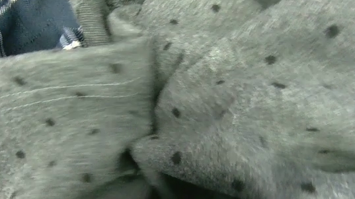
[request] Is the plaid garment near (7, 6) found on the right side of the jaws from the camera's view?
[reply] no
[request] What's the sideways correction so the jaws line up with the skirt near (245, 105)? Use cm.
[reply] 2.5 cm to the right
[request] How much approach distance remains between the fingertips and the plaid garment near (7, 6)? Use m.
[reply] 0.070 m
